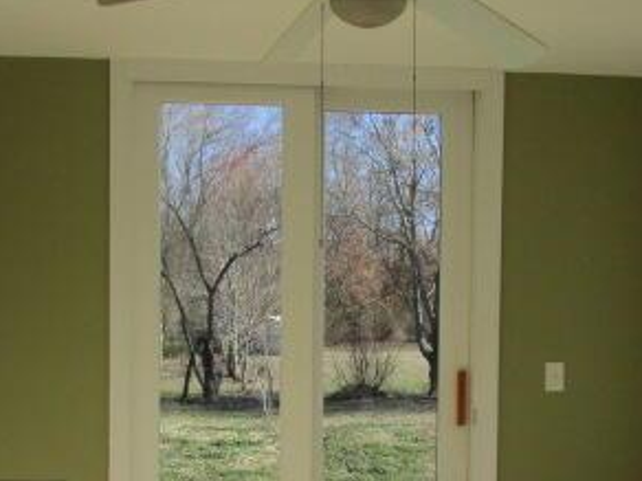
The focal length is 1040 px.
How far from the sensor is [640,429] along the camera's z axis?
168 inches

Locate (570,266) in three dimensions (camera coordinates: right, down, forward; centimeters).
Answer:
(102, 11, 427)

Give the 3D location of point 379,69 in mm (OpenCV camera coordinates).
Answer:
(232, -675, 4216)

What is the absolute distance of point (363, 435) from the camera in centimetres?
425

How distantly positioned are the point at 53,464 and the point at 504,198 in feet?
6.86

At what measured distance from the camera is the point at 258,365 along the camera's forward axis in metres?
4.19

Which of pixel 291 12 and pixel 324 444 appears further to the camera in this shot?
pixel 324 444

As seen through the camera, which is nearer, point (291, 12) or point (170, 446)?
point (291, 12)

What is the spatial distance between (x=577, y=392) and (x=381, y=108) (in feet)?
4.65

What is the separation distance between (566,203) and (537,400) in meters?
0.82

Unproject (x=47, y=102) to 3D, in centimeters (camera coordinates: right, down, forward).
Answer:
(-106, -53, 411)

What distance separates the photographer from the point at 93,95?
13.5ft

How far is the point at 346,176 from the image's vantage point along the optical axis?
430 cm

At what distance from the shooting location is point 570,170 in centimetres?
430

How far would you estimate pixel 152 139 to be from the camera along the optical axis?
13.8ft

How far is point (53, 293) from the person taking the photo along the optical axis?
4.08 meters

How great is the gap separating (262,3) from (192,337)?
1440 millimetres

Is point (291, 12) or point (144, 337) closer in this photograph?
point (291, 12)

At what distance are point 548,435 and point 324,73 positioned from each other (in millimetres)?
1726

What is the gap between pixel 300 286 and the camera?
420cm

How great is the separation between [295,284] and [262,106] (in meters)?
0.73
